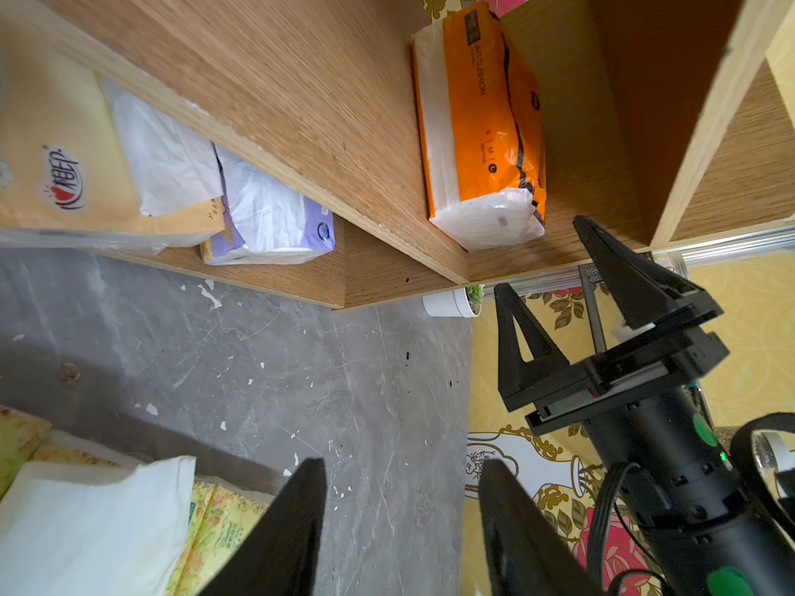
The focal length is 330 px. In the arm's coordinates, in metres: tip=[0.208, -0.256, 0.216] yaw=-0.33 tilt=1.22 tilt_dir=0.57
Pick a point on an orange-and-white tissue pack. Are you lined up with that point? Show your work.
Orange-and-white tissue pack: at (476, 83)
Spot straight below the gripper: (123, 453)
Gap right in the image: about 0.089 m
Gap up in the image: about 0.228 m
Image right, in the arm's axes = (cos(yaw), sin(yaw)) = (cos(-0.33), sin(-0.33)) = (0.946, -0.324)
Image up, in the arm's axes = (-sin(yaw), cos(yaw)) = (0.324, 0.946)
Move = gap right * image right + gap up * image up = 0.089 * (0.946, -0.324) + 0.228 * (0.324, 0.946) = (0.158, 0.187) m
New position = tip + move = (0.208, -0.256) + (0.158, 0.187) = (0.366, -0.069) m
Distance to move = sqrt(0.158^2 + 0.187^2) = 0.245 m
Lined up (within 0.02 m)? 0.245 >= 0.02, so no
